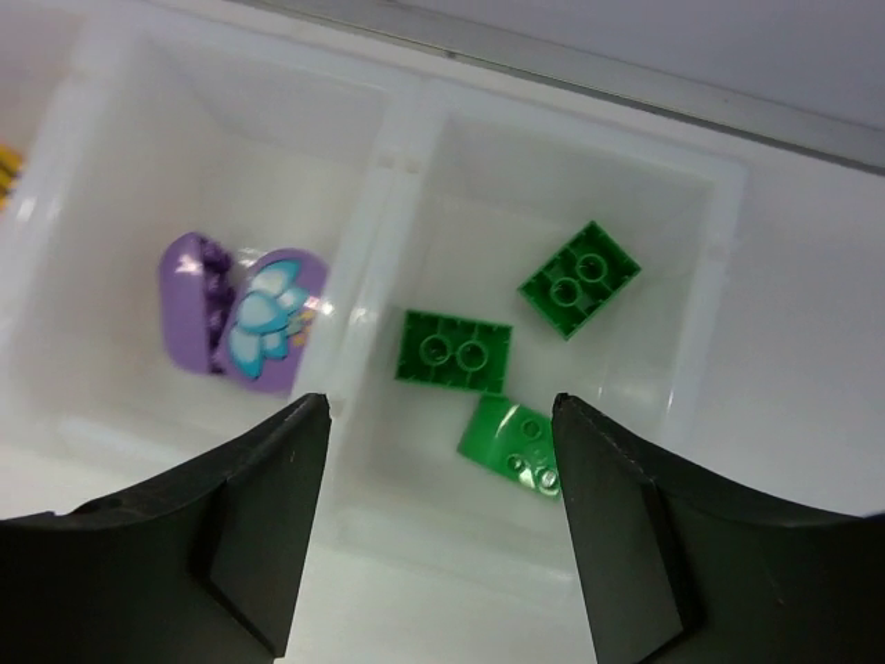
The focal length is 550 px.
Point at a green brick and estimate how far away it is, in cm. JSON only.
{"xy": [591, 269], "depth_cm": 24.9}
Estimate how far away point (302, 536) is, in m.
0.124
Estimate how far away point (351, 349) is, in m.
0.181
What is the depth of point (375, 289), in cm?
18.4
